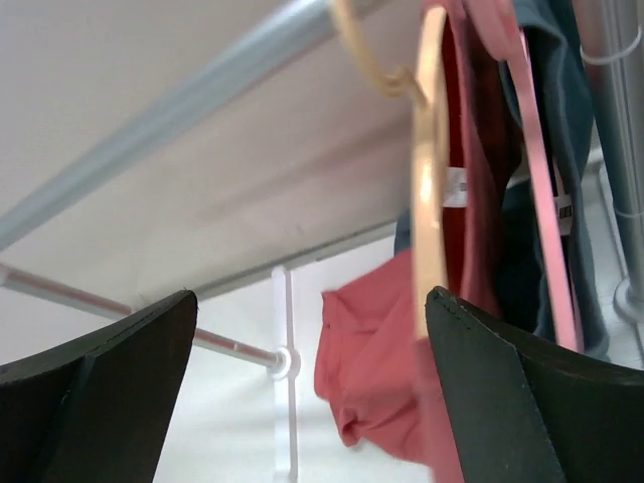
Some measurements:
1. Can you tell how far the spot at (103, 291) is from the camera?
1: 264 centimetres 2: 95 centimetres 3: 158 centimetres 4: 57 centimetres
2
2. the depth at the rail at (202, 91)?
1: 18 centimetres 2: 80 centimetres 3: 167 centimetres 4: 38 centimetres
1
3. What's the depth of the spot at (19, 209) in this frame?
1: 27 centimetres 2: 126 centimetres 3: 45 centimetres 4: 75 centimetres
1
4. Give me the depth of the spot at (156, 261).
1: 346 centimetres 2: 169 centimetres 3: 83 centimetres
3
